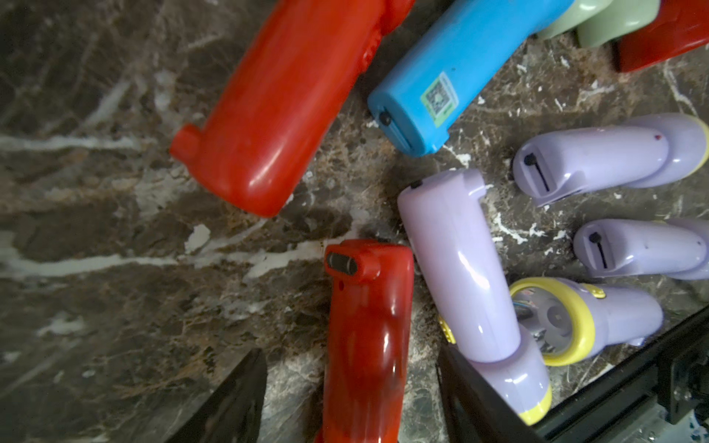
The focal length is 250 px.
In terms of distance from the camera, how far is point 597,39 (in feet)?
0.513

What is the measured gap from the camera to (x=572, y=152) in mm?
131

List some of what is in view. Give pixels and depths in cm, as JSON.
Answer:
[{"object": "red flashlight", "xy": [368, 325], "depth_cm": 10.0}, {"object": "blue flashlight", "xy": [460, 69], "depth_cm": 10.5}]

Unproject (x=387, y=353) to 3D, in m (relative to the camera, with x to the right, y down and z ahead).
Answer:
(0.015, 0.050, 0.100)

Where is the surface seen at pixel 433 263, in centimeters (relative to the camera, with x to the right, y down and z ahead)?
(3.9, 1.9, 11.7)

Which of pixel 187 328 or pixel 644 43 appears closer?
pixel 187 328

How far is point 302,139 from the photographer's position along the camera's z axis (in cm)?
8.6

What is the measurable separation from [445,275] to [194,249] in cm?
11.1

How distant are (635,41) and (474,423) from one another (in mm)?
252

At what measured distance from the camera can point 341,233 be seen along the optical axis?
12.6 cm

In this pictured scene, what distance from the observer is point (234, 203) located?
81mm

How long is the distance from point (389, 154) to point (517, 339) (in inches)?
4.26

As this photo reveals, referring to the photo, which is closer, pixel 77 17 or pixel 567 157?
pixel 77 17

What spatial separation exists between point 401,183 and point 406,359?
0.081 metres

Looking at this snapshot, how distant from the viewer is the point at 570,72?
0.567 ft

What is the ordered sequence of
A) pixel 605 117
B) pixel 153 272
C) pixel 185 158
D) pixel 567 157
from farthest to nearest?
pixel 605 117, pixel 567 157, pixel 153 272, pixel 185 158

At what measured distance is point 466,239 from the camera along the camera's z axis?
11.0cm

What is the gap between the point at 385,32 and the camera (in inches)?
3.96
